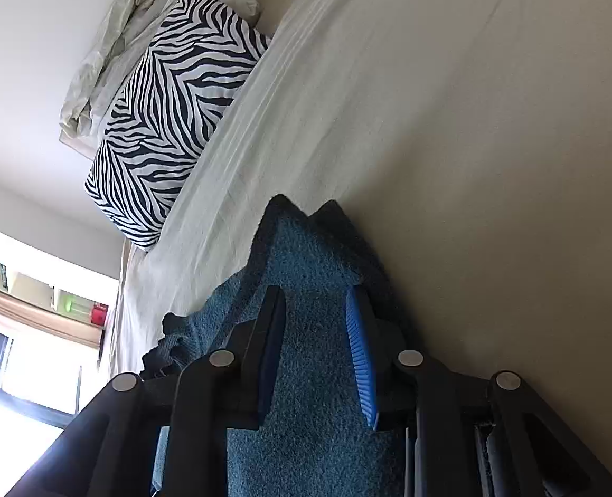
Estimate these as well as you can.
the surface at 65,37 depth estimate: 125.3 centimetres
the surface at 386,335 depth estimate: 9.2 centimetres
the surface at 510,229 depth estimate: 10.0 centimetres
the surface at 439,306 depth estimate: 11.8 centimetres
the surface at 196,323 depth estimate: 30.7 centimetres
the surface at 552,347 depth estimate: 7.7 centimetres
